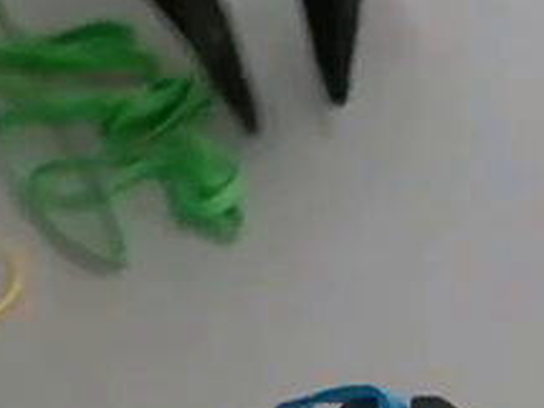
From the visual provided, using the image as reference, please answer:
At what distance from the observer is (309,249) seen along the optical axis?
31.3 centimetres

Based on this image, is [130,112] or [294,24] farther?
[294,24]

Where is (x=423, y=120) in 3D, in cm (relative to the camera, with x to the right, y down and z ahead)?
(6.4, -3.5, 35.1)

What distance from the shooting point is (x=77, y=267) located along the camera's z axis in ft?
0.98

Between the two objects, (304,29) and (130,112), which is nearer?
(130,112)

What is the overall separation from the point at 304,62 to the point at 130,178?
9.4 cm

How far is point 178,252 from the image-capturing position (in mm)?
307

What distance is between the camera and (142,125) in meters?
0.33

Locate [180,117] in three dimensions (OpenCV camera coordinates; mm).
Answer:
(-35, -33, 329)

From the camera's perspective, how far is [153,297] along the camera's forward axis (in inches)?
11.66

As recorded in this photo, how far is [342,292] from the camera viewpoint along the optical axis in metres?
0.30

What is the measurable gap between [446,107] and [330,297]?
10.6cm

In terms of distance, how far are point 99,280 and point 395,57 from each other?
0.534ft

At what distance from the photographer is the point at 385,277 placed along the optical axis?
0.31 metres

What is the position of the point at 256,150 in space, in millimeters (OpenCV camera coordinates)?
(-5, -20, 334)

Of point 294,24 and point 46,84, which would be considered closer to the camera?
point 46,84

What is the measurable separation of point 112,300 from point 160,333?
0.02 metres

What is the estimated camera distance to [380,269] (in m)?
0.31

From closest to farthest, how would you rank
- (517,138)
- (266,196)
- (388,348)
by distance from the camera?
(388,348) < (266,196) < (517,138)

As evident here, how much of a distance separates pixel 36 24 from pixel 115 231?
103mm

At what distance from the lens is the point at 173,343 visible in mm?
288

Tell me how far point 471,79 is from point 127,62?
0.15 metres

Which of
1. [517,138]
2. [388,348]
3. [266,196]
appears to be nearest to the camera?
[388,348]
